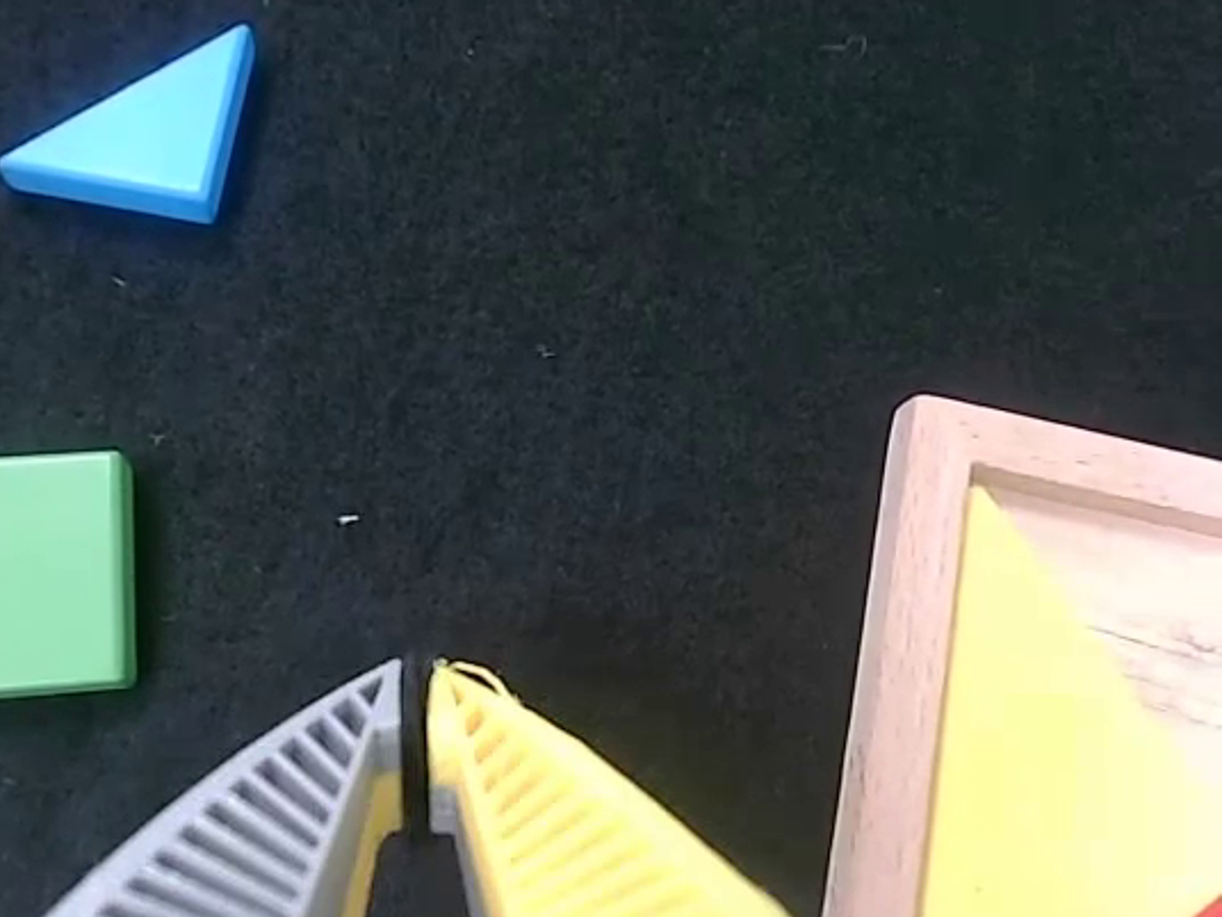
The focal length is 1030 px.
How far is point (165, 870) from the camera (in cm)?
9.7
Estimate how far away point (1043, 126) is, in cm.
18.8
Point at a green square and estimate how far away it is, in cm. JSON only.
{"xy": [1, 575], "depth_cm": 15.1}
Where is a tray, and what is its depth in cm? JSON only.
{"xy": [888, 731], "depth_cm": 16.1}
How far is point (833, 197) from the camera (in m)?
0.183
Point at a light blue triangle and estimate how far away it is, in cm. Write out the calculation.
Position in the image: (140, 138)
Edges: (118, 89), (193, 222)
Span in the image = sqrt((193 - 118)**2 + (222 - 89)**2) = 153 px
Actual span ~ 2.6 cm
Depth = focal length * actual span / span in the image = 1030 * 2.6 / 153 = 17.5 cm
